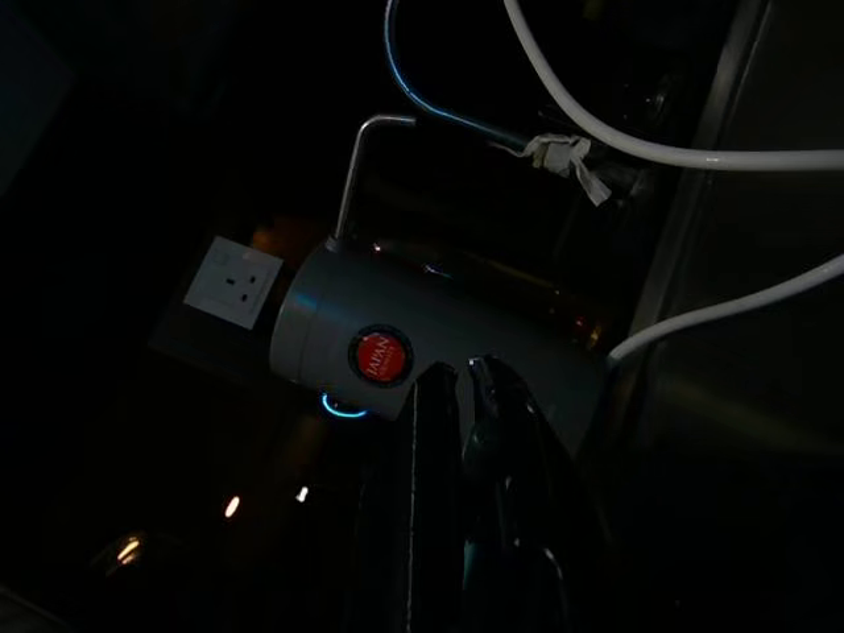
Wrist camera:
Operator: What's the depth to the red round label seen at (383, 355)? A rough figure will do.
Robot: Maybe 39 cm.
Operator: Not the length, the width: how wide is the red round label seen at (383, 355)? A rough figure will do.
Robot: I'd estimate 4 cm.
